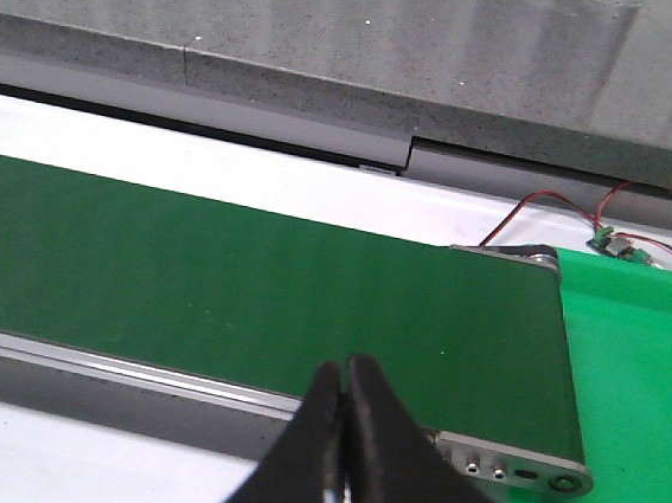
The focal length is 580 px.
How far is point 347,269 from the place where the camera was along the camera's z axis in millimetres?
387

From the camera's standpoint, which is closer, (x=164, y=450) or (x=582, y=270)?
(x=164, y=450)

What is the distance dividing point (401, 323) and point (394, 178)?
0.835 ft

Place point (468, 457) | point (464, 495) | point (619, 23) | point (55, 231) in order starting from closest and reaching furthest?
point (464, 495), point (468, 457), point (55, 231), point (619, 23)

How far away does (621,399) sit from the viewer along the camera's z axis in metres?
0.405

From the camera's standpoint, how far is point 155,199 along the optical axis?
0.420 meters

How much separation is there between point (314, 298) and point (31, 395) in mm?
184

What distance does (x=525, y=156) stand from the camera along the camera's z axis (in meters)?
0.528

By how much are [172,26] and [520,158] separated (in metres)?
0.357

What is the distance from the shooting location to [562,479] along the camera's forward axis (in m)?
0.298

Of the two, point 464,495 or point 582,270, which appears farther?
point 582,270

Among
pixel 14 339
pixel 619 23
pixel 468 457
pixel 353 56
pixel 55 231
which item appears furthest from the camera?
pixel 619 23

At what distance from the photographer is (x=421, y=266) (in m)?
0.395

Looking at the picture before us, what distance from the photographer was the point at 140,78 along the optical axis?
562mm

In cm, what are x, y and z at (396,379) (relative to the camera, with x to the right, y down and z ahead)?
(3.4, 7.2, 32.6)

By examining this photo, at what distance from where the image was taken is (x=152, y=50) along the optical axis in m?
0.538

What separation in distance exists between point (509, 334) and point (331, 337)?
11.0 centimetres

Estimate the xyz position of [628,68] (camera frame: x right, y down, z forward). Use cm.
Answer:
(31.4, -19.7, 62.0)

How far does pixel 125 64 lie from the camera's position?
1.816 feet

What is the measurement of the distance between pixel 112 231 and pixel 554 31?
0.558m

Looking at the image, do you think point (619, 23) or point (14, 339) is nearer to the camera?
point (14, 339)

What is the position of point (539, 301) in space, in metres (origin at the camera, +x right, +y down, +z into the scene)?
(0.134, 0.033, 0.380)

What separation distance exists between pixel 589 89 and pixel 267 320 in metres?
0.416
